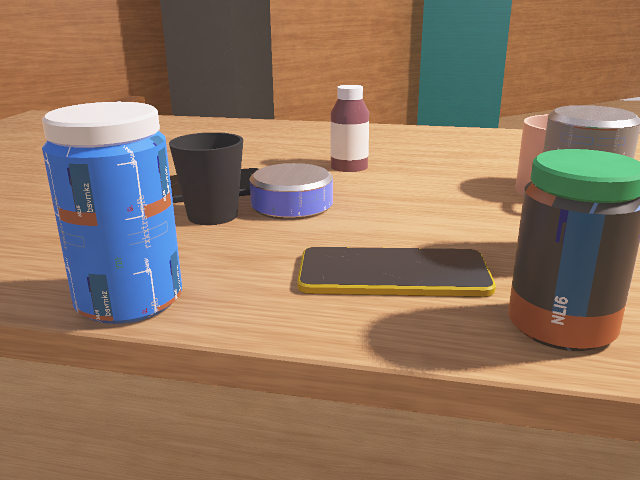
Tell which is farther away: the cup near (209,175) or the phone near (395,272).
The cup

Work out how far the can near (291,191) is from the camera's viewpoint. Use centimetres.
58.0 cm

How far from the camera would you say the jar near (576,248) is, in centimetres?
35.2 cm

